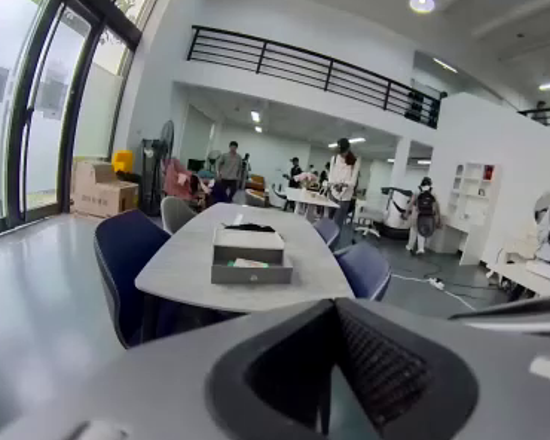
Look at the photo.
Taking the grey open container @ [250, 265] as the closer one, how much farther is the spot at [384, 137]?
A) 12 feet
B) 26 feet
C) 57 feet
A)
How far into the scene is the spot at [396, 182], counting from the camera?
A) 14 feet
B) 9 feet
A)
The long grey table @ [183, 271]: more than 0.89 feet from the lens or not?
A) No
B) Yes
B)
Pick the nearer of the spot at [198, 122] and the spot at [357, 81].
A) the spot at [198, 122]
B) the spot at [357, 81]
B)
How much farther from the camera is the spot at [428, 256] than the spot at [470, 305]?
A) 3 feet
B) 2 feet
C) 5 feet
C)
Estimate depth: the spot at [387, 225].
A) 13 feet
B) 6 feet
A)
